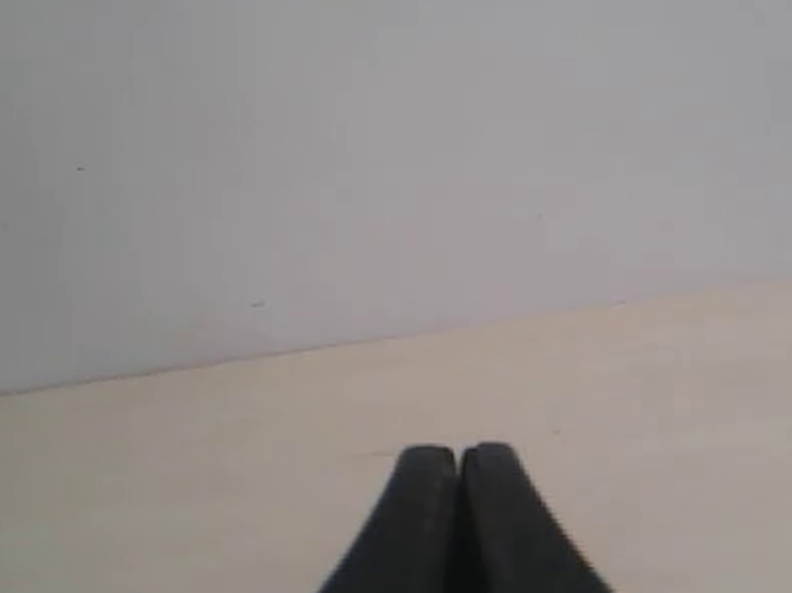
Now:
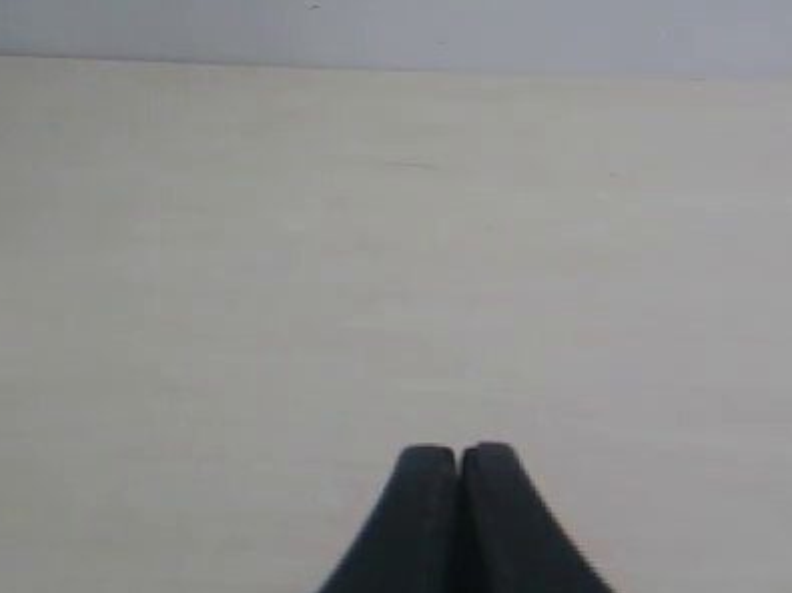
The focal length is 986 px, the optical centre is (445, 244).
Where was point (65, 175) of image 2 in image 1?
[48, 532]
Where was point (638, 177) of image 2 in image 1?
[587, 425]
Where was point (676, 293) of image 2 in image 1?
[641, 558]
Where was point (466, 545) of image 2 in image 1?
on the gripper
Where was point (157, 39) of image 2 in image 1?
[118, 356]
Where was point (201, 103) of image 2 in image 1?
[168, 418]
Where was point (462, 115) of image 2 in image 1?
[415, 383]
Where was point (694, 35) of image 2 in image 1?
[613, 264]
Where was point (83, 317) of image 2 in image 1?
out of view
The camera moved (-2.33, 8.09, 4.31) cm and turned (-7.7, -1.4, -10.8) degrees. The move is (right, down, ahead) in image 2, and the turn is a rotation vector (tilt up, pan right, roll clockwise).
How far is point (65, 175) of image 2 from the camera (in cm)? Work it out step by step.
Same point in image 1: (48, 532)
Lens distortion: small
With the camera's turn undone = (48, 532) rotated by (7.7, 1.4, 10.8) degrees = (52, 318)
Shift in y = 318 - 175 = 143 px
Pixels from centre = 318 - 244 = 74 px
Depth = (focal length × move down - pixels from centre × move ahead) / shift = (986 × 8.09 - 74 × 4.31) / 143 = (7976.74 - 318.94) / 143 = 7657.8 / 143 = 53.6 cm
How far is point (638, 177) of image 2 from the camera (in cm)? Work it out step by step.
Same point in image 1: (587, 425)
Lens distortion: small
With the camera's turn undone = (587, 425) rotated by (7.7, 1.4, 10.8) degrees = (585, 317)
Shift in y = 317 - 177 = 140 px
Pixels from centre = 317 - 244 = 73 px
Depth = (focal length × move down - pixels from centre × move ahead) / shift = (986 × 8.09 - 73 × 4.31) / 140 = (7976.74 - 314.63) / 140 = 7662.11 / 140 = 54.7 cm
